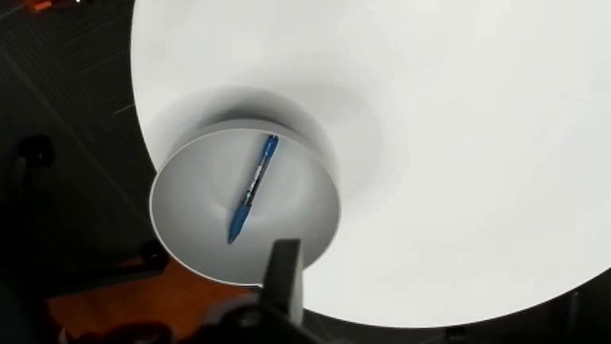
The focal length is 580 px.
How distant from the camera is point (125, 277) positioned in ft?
4.607

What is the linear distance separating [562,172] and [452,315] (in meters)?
0.227

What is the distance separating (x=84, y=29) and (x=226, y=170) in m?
0.790

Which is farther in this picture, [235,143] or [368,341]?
[368,341]

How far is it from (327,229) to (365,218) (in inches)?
3.33

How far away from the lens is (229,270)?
0.575 m

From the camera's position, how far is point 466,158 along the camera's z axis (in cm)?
58.4

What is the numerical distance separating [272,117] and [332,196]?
9.4 cm

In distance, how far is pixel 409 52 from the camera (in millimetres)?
527

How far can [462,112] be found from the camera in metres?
0.557

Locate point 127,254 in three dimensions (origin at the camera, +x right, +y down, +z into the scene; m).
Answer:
(-0.445, 0.208, 1.494)

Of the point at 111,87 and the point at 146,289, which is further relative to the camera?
the point at 146,289

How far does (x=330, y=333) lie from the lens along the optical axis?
1675mm

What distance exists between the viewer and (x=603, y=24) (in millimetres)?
516

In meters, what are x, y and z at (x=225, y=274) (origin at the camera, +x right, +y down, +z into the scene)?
(-0.077, 0.100, 0.569)

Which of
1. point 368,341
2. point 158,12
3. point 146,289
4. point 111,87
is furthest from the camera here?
point 368,341

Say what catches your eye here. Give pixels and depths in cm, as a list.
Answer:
- light grey bowl (192,218): 57.4 cm
- blue pen (250,193): 58.6 cm
- round white table (509,108): 55.7 cm

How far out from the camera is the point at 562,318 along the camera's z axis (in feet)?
5.333
